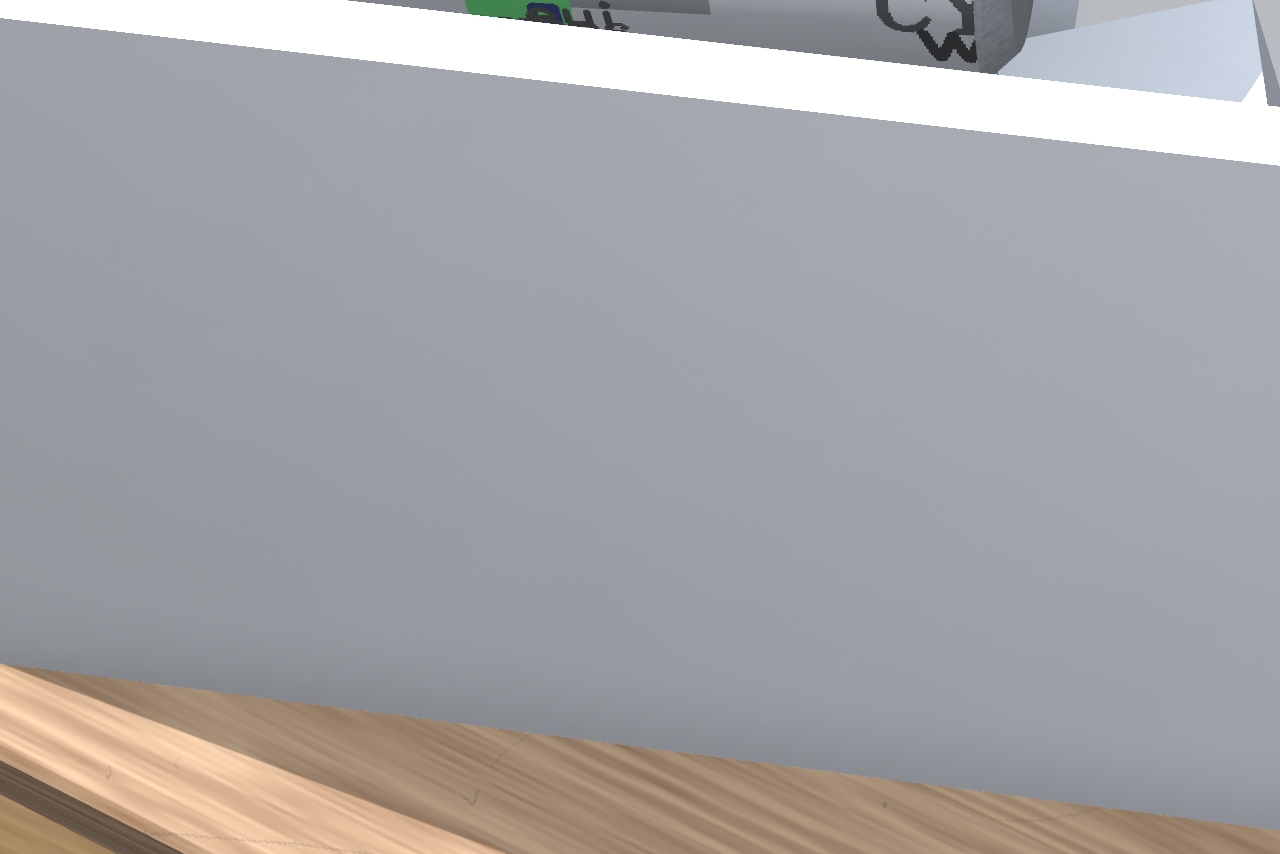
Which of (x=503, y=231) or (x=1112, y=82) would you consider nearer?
(x=503, y=231)

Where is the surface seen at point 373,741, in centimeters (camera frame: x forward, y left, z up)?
(56.9, 4.8, -5.6)

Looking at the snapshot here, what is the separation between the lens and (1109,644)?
497mm

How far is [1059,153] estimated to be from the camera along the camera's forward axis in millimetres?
369

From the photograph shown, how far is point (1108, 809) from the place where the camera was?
0.562 meters

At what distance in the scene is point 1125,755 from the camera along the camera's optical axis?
53.8 centimetres

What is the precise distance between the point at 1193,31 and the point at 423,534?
0.469 ft

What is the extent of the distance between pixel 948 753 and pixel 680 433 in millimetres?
123

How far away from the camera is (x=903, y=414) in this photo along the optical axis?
1.428 ft

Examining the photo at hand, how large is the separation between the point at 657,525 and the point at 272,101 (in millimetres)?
120

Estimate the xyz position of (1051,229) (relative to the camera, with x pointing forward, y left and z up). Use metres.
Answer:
(0.385, -0.050, 0.024)

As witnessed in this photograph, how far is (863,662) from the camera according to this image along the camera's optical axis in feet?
1.698

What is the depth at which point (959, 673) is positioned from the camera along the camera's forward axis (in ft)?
1.693

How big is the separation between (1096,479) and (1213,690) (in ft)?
0.251

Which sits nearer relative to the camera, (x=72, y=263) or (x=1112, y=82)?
(x=72, y=263)

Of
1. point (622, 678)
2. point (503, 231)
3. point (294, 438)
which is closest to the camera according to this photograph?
point (503, 231)

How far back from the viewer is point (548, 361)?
0.436 meters

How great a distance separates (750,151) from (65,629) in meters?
0.221

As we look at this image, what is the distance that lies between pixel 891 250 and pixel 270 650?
0.631 feet

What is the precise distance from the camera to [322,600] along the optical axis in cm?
52.7

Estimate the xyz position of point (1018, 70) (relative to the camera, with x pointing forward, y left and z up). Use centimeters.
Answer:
(50.3, -6.0, 5.6)

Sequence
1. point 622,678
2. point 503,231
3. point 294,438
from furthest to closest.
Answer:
point 622,678
point 294,438
point 503,231

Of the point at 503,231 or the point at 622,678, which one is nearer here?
the point at 503,231
